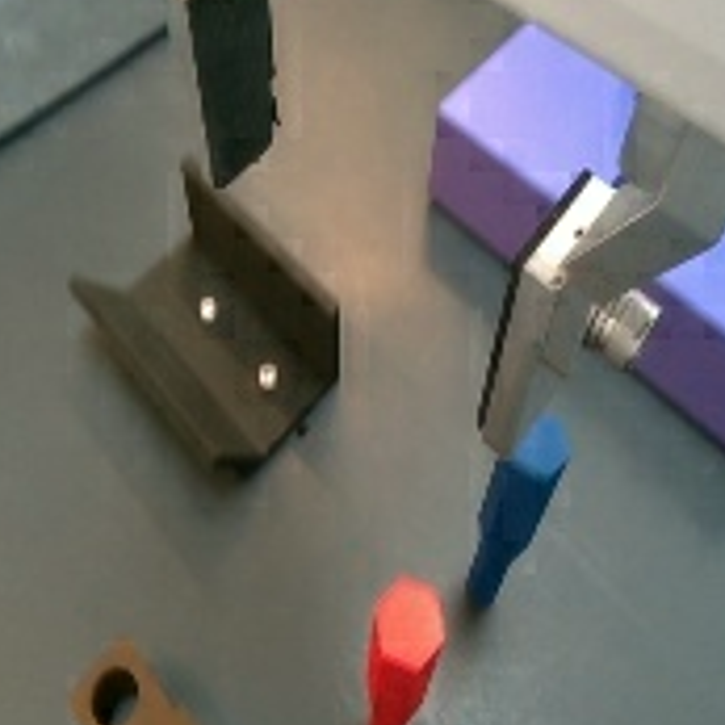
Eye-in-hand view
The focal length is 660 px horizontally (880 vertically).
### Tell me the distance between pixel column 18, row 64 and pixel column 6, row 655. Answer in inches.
approx 12.1 inches

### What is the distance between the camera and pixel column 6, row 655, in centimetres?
Looks like 28.6 centimetres.

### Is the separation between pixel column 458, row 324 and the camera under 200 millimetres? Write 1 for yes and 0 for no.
0

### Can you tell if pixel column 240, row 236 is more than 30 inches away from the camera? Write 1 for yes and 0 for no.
0

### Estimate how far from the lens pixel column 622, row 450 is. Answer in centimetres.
It's about 35.2 centimetres away.

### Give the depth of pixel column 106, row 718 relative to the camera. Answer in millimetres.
Approximately 271 millimetres.

